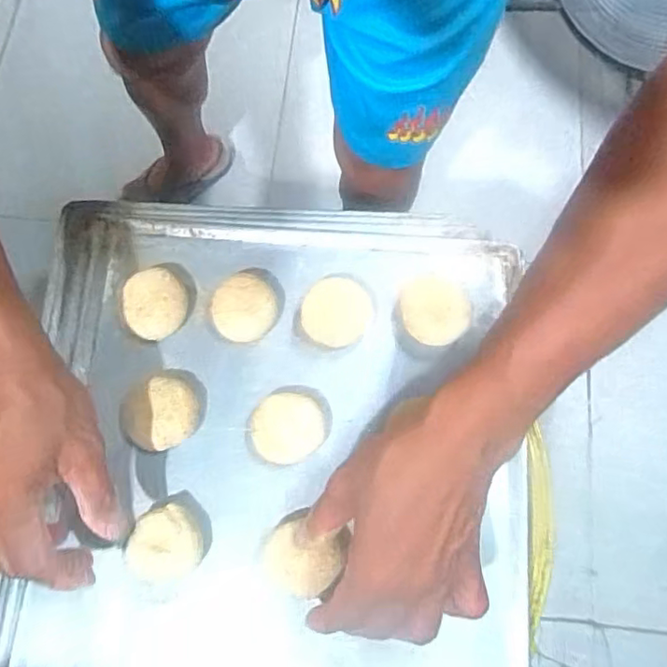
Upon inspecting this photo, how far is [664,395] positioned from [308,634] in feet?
2.73

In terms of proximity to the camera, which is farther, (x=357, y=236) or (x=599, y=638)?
(x=599, y=638)

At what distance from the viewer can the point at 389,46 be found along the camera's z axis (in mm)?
492

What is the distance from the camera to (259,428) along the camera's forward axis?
40.4cm

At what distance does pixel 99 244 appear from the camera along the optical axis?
1.512 ft

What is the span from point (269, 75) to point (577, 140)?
2.027 feet

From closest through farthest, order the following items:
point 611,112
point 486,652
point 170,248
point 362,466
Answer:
point 362,466
point 486,652
point 170,248
point 611,112

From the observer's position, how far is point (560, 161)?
3.752ft

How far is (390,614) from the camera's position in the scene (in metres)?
0.32

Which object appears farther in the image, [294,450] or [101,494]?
[294,450]

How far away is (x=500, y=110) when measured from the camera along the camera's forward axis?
1.16m

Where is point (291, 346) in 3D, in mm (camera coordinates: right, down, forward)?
(-31, 9, 440)

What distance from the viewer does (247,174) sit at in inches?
43.70

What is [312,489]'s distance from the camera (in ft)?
1.35

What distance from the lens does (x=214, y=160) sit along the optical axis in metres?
1.07

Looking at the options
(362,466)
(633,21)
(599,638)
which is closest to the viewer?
(362,466)

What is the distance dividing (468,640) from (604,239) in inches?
10.75

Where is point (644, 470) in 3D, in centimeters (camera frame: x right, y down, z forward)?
(50.9, 22.4, 96.6)

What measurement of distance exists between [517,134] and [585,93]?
0.16 metres

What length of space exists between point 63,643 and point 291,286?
0.929 feet

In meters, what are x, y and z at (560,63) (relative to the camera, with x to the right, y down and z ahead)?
(0.450, -0.535, 1.166)

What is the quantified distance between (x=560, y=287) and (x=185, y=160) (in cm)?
80.9

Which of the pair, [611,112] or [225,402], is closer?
[225,402]
